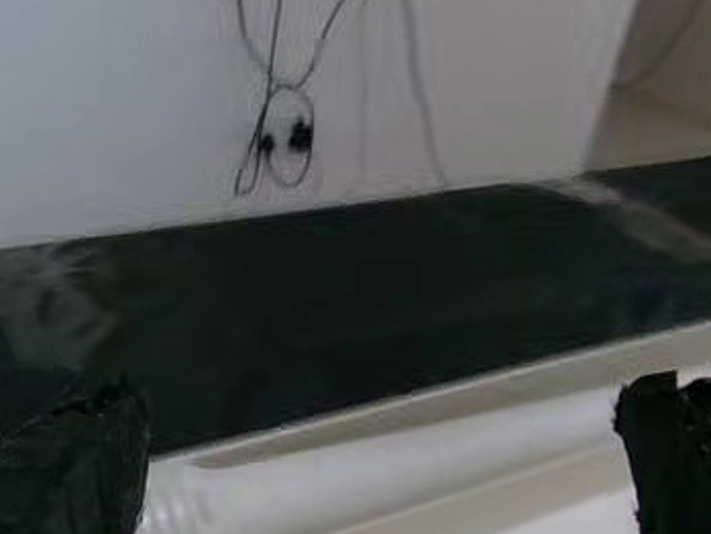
point [532, 292] distance to camera (millimeters) = 524
measured depth of point [634, 302] (millimeters) = 533
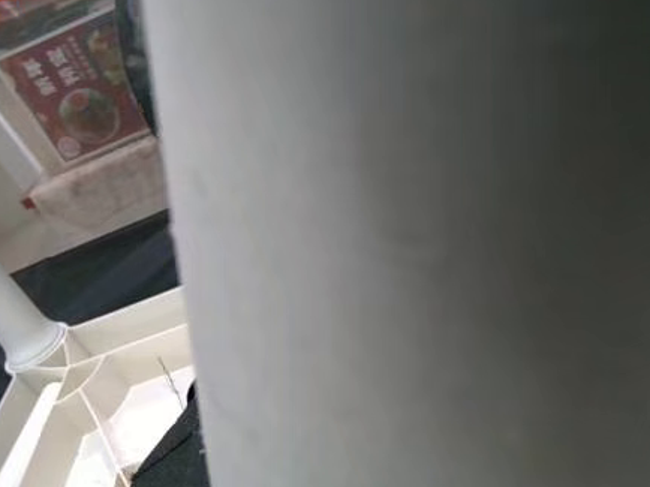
point [51, 147] distance to camera (millimeters) = 1018
measured depth of point [0, 41] (millimeters) = 927
